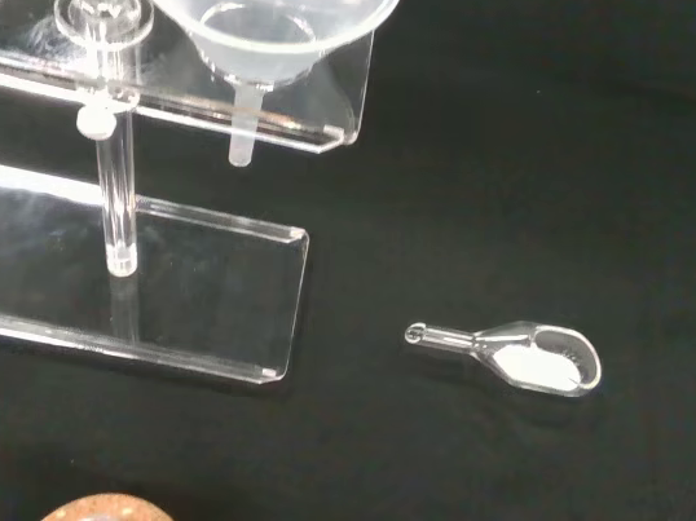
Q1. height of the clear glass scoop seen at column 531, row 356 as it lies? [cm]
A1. 2.3

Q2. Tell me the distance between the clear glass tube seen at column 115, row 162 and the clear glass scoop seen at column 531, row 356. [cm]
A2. 24.7

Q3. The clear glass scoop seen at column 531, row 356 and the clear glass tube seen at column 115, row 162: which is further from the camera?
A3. clear glass scoop

